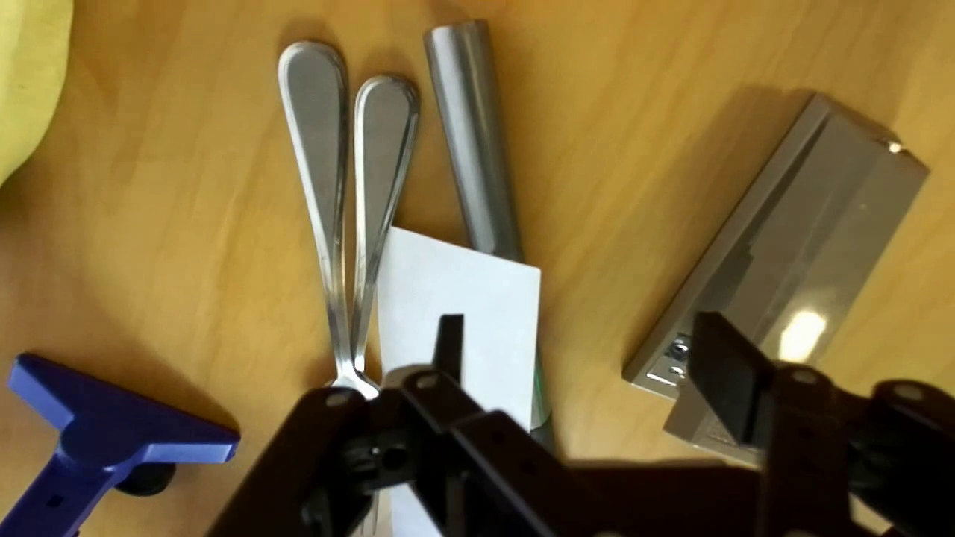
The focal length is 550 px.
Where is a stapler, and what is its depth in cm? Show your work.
Position in the image: (791, 254)
Edges: (713, 240), (842, 321)
Apparent size = √((842 − 713)² + (321 − 240)²) = 152 px
Physical size ≈ 5.5 cm
Depth = focal length × physical size ÷ apparent size = 550 × 5.5 ÷ 152 = 19.9 cm
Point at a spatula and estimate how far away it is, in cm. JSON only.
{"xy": [476, 142], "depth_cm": 18.8}
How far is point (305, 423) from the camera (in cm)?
10.4
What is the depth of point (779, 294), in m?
0.187
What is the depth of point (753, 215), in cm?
21.1
